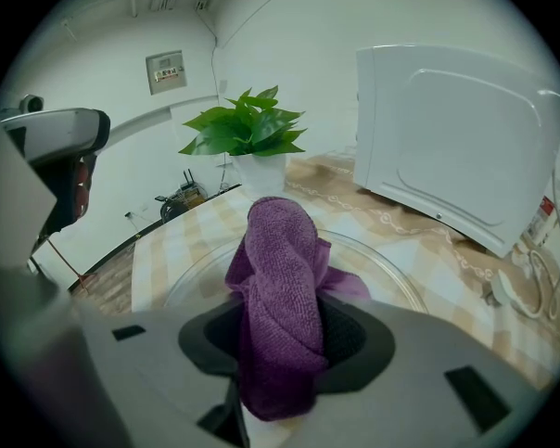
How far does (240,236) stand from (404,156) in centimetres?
26.8

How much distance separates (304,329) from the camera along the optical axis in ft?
0.211

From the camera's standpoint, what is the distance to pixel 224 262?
165 mm

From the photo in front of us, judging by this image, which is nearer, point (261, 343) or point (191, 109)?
point (261, 343)

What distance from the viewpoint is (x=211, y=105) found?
4.806ft

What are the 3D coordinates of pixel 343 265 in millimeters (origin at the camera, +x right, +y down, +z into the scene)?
(67, 45, 138)

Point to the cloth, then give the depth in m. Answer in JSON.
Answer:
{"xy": [282, 285], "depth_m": 0.073}

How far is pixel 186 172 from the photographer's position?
169.4 centimetres

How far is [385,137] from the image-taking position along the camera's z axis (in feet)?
0.517

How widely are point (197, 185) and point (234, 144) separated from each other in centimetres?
206.9

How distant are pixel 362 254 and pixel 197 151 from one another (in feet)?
0.826

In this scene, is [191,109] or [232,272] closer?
[232,272]

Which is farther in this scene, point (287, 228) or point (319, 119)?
point (319, 119)

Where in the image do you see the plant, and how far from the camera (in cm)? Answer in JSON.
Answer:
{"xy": [245, 131], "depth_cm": 20.1}

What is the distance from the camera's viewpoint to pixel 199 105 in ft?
4.541

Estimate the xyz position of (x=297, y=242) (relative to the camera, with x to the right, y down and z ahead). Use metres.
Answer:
(0.012, 0.013, 0.094)

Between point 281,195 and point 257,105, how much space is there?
0.172 meters

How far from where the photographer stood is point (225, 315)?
66mm

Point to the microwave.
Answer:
[463,136]

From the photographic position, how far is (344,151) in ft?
1.819
